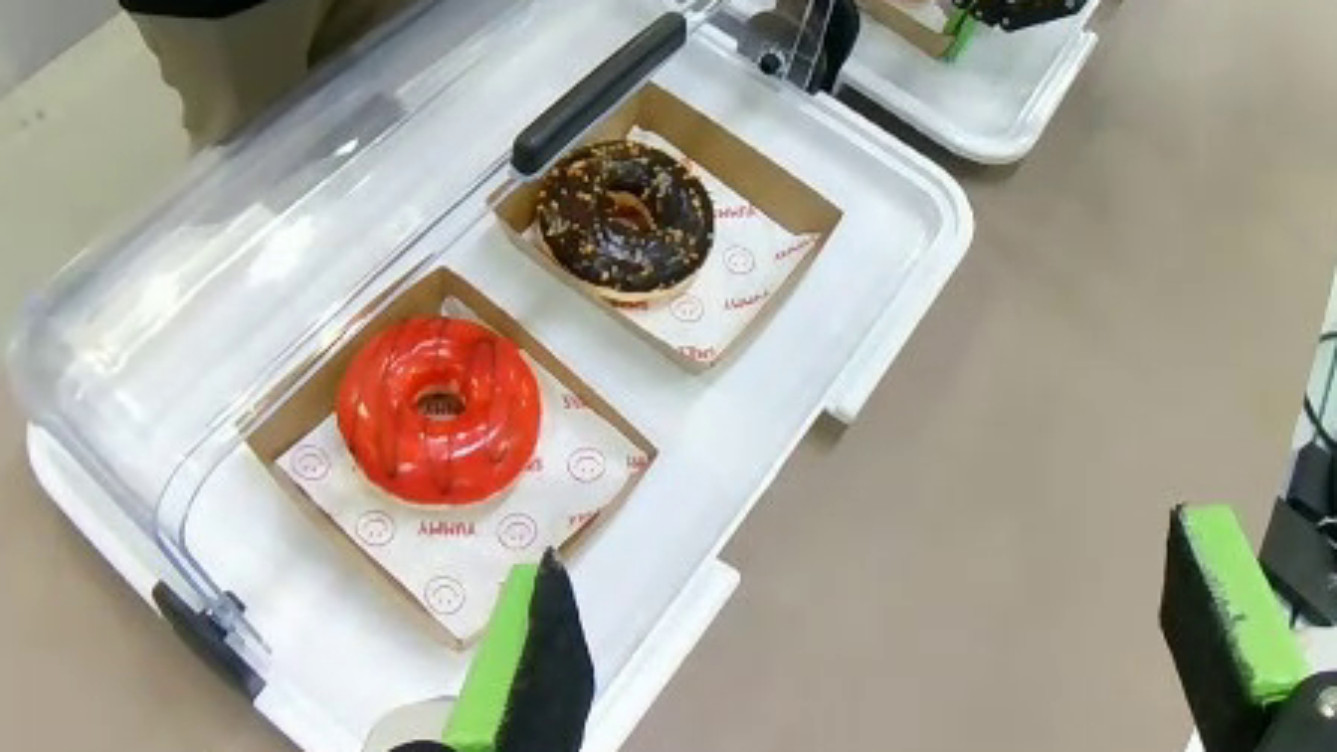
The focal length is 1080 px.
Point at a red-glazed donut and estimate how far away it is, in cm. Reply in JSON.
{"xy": [440, 404], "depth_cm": 49.7}
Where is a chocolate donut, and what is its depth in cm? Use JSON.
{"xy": [628, 216], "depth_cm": 59.1}
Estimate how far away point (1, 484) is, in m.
0.409
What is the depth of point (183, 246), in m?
0.498
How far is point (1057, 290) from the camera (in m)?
0.742
